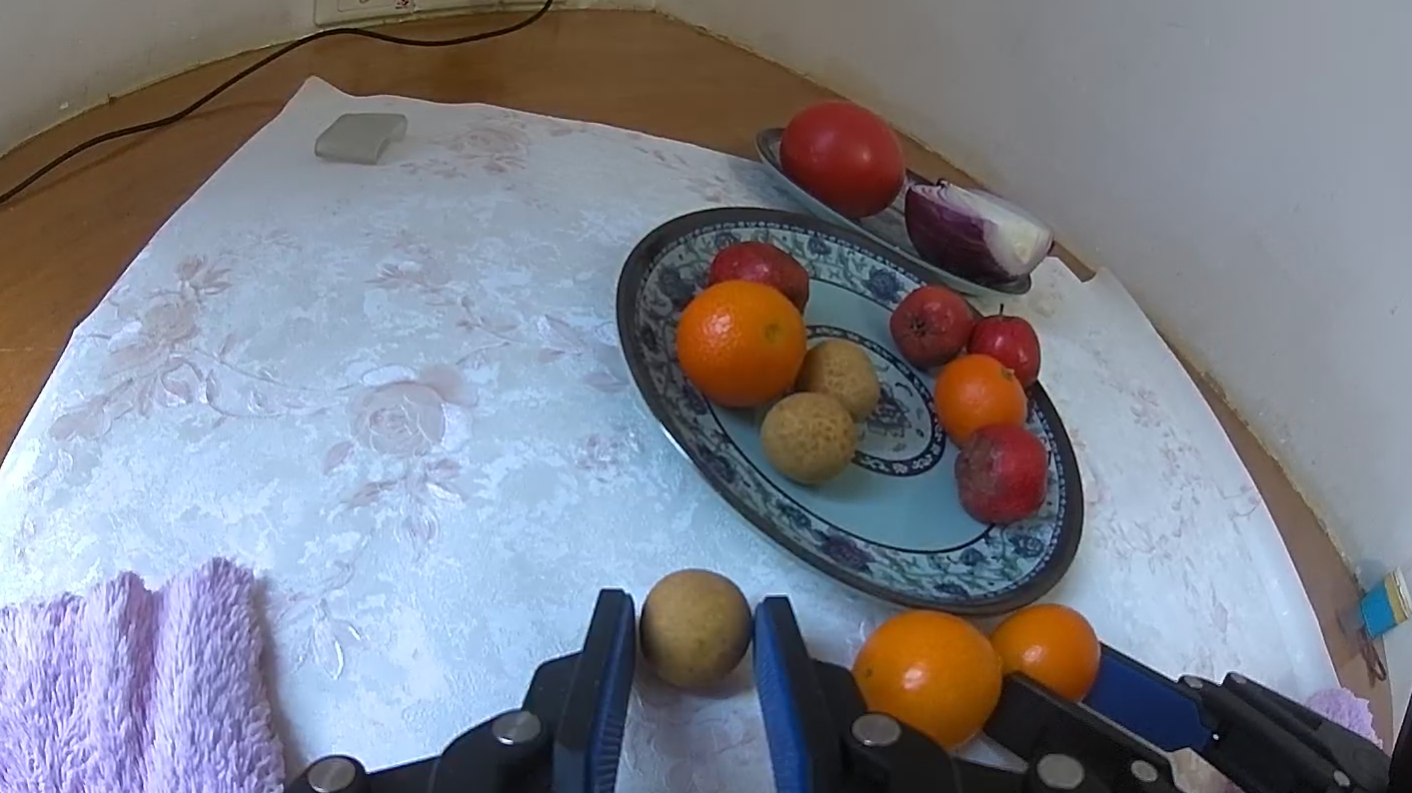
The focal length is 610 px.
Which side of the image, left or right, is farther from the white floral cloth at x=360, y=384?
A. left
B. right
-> B
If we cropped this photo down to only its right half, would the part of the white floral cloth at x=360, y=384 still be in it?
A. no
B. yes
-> A
